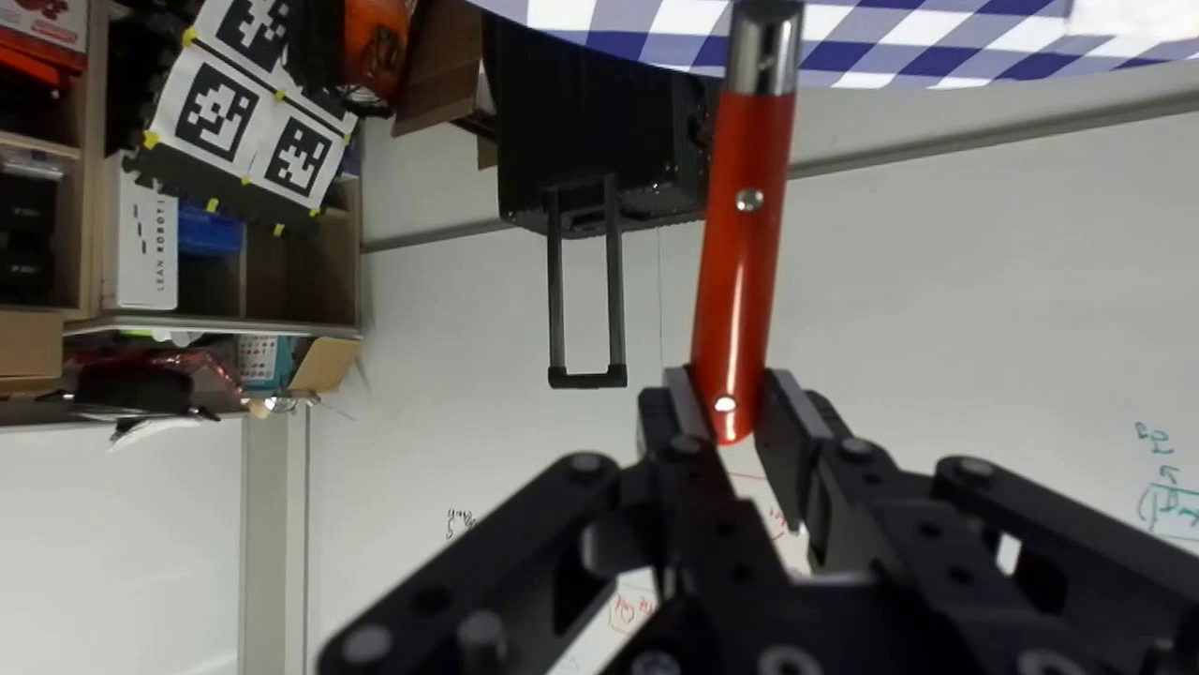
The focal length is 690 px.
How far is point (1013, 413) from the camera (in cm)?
114.3
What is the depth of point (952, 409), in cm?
119.1
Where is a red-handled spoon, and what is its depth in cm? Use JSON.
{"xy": [747, 235], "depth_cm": 14.6}
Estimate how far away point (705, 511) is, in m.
0.102
